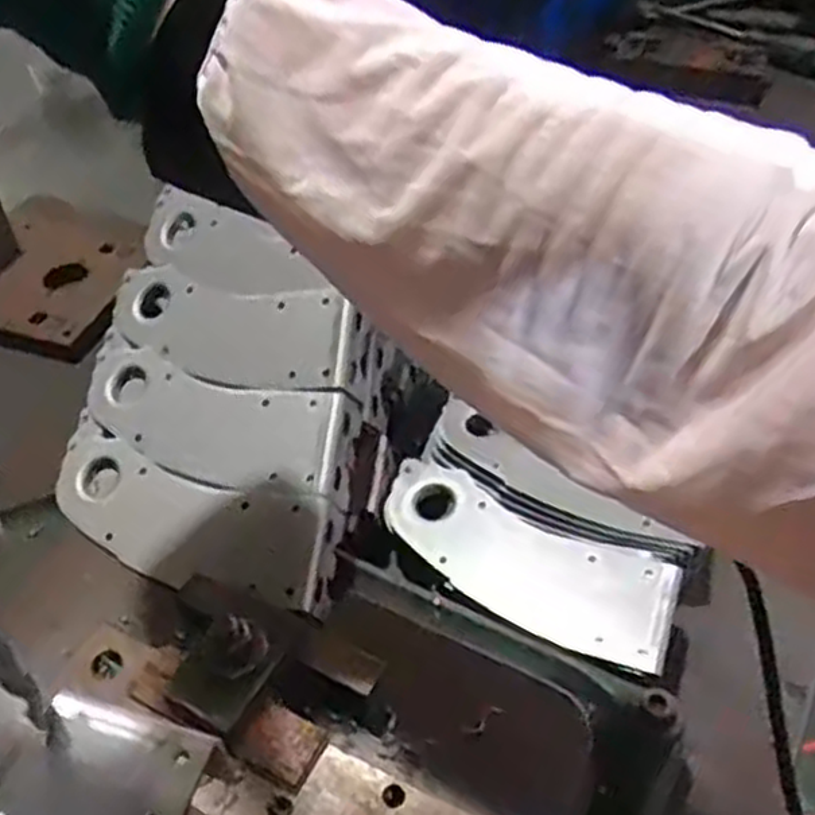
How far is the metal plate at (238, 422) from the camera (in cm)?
52.3
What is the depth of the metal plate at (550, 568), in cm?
50.3
